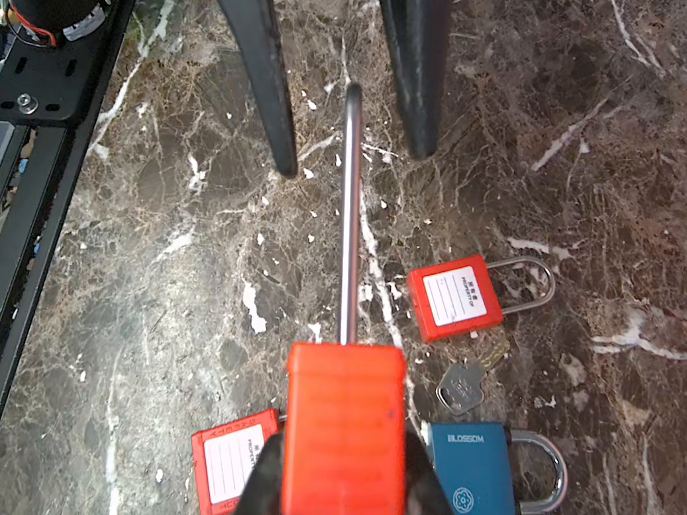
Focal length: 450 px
Q: If each half of the frame held a separate inventory, which half's inventory, left or right, would contain the key at (x=458, y=392)?
A: right
Q: To slide the key at (x=458, y=392) to the nearest side edge of the photo, which way should it move, right or left?
A: right
